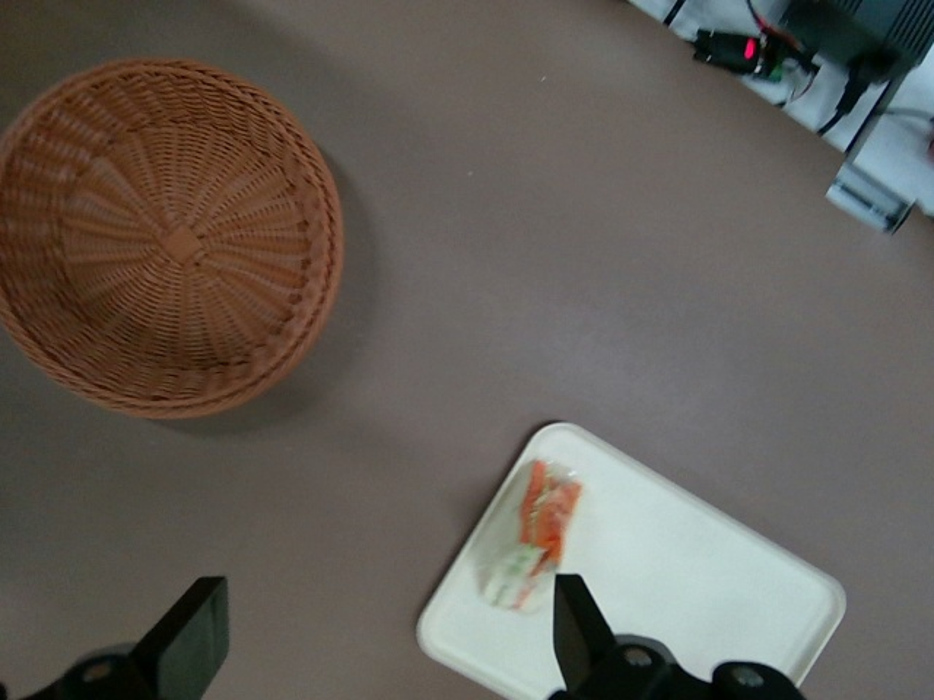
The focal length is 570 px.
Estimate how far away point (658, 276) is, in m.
0.545
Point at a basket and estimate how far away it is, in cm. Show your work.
Pixel: (172, 232)
Endpoints: (171, 61), (171, 417)
Span in pixels = 417 − 61 = 356 px
True span ≈ 28.6 cm
Distance from the camera = focal length × true span / span in pixels = 570 × 28.6 / 356 = 45.8 cm
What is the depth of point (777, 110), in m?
0.546
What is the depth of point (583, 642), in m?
0.115
